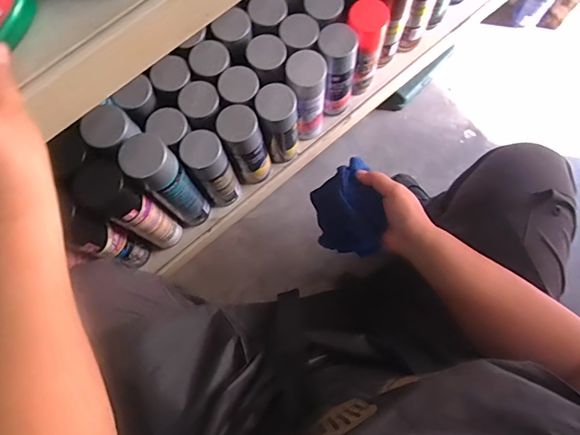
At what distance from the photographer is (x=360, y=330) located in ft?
1.624

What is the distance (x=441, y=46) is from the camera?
3.877 ft

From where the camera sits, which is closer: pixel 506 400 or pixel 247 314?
pixel 506 400

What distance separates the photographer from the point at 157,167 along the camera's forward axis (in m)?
0.577

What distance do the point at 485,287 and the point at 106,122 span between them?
503 millimetres

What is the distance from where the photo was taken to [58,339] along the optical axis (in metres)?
0.269

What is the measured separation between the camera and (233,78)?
0.665 meters

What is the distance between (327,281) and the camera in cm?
94.2

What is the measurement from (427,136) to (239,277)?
1.782 feet

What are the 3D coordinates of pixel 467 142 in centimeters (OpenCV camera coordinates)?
(41.0, -17.5, 100.7)

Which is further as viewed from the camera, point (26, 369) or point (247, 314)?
point (247, 314)

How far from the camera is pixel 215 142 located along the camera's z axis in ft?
2.137

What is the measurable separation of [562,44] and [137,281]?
1119 millimetres

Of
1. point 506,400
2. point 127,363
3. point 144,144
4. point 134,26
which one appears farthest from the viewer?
point 144,144

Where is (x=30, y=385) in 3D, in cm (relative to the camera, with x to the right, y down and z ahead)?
(-14.9, 9.7, 25.1)

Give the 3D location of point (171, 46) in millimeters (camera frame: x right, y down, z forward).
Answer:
(-95, -137, 348)

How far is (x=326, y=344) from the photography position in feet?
1.600

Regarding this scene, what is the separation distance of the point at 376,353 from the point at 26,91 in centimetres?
39.7

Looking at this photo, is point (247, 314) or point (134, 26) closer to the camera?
point (134, 26)

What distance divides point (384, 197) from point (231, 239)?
0.501m

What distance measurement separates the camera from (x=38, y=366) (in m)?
0.254

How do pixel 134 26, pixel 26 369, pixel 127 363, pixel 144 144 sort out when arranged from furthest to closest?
pixel 144 144 > pixel 127 363 > pixel 134 26 > pixel 26 369

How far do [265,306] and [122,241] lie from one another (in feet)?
0.874
